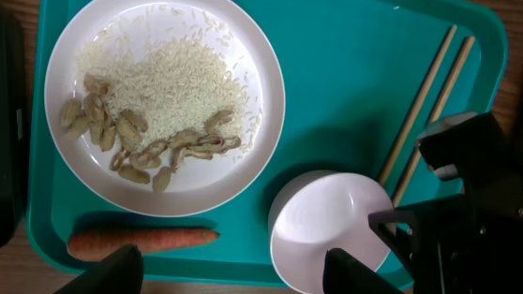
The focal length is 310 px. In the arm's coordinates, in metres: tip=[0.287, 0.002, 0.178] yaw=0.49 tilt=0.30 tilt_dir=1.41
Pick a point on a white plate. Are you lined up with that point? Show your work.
White plate: pixel (207, 181)
Where the gripper would land: (195, 149)
Offset right in the picture ≈ 0.011 m
Offset up in the picture ≈ -0.032 m
Picture right, in the arm's axes = (cos(yaw), sin(yaw)) = (cos(0.49), sin(0.49)) = (0.882, 0.471)
Picture up, in the arm's axes = (-sin(yaw), cos(yaw)) = (-0.471, 0.882)
Move = offset right × picture right + offset up × picture up = 0.011 × (0.882, 0.471) + (-0.032) × (-0.471, 0.882) = (0.025, -0.023) m
New position = tip + move = (0.287, 0.002) + (0.025, -0.023) = (0.312, -0.021) m
Length of the move = √(0.025² + (-0.023)²) = 0.034 m
Lined up (within 0.02 m)? 0.034 ≥ 0.02, so no
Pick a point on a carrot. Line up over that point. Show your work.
Carrot: pixel (93, 243)
Where the gripper would land: (195, 149)
Offset right in the picture ≈ -0.087 m
Offset up in the picture ≈ -0.078 m
Picture right, in the arm's axes = (cos(yaw), sin(yaw)) = (cos(0.49), sin(0.49)) = (0.882, 0.471)
Picture up, in the arm's axes = (-sin(yaw), cos(yaw)) = (-0.471, 0.882)
Move = offset right × picture right + offset up × picture up = -0.087 × (0.882, 0.471) + (-0.078) × (-0.471, 0.882) = (-0.040, -0.110) m
New position = tip + move = (0.287, 0.002) + (-0.040, -0.110) = (0.247, -0.108) m
Length of the move = √((-0.040)² + (-0.110)²) = 0.117 m
Lined up already (within 0.02 m)? 0.117 ≥ 0.02, so no
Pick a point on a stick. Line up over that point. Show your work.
Stick: pixel (456, 67)
Where the gripper would land: (195, 149)
Offset right in the picture ≈ 0.257 m
Offset up in the picture ≈ 0.075 m
Picture right, in the arm's axes = (cos(yaw), sin(yaw)) = (cos(0.49), sin(0.49)) = (0.882, 0.471)
Picture up, in the arm's axes = (-sin(yaw), cos(yaw)) = (-0.471, 0.882)
Move = offset right × picture right + offset up × picture up = 0.257 × (0.882, 0.471) + 0.075 × (-0.471, 0.882) = (0.191, 0.187) m
New position = tip + move = (0.287, 0.002) + (0.191, 0.187) = (0.478, 0.189) m
Length of the move = √(0.191² + 0.187²) = 0.267 m
Lined up already (within 0.02 m)? 0.267 ≥ 0.02, so no
